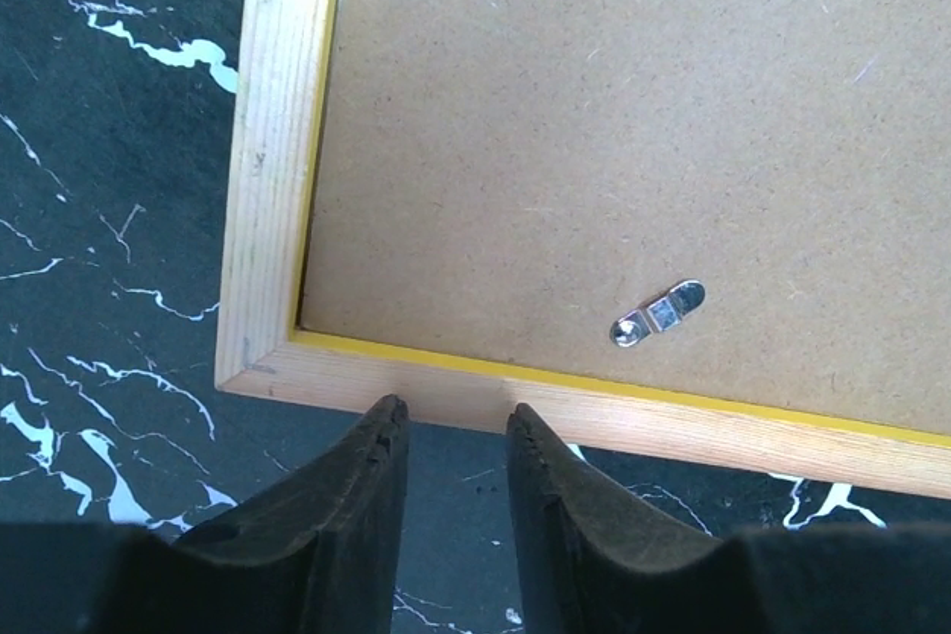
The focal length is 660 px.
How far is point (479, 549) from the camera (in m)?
0.192
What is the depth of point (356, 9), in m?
0.128
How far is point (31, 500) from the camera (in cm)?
17.7
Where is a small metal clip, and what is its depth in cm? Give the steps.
Pixel: (654, 318)
Opposite edges: (613, 341), (703, 288)
Apparent span = √((703 − 613)² + (341 − 288)²) = 104 px
Actual span ≈ 2.4 cm
Distance from the camera = focal length × actual span / apparent span = 660 × 2.4 / 104 = 15.2 cm
